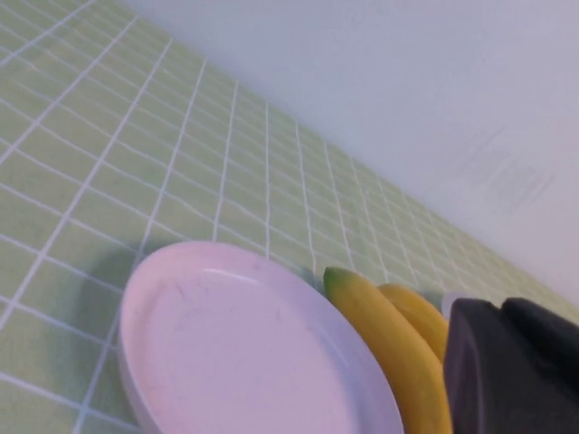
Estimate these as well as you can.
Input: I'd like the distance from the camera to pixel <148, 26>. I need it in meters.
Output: 0.689 m.
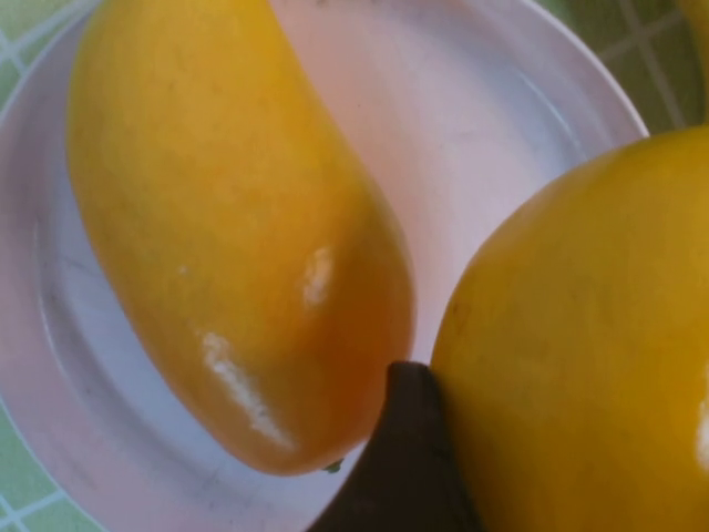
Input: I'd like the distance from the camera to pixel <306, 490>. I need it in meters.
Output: 0.217 m.
